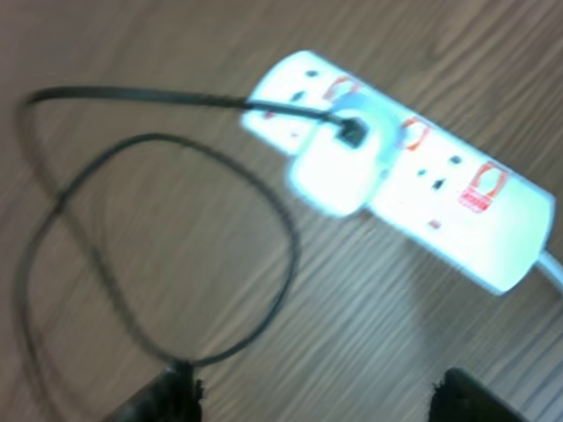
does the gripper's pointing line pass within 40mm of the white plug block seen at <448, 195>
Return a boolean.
false
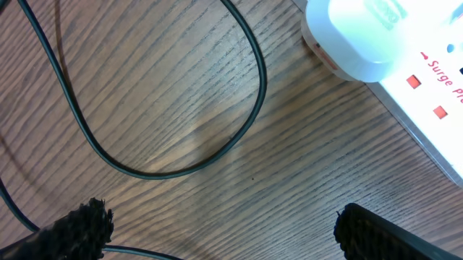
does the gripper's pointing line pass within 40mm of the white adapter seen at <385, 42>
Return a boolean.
false
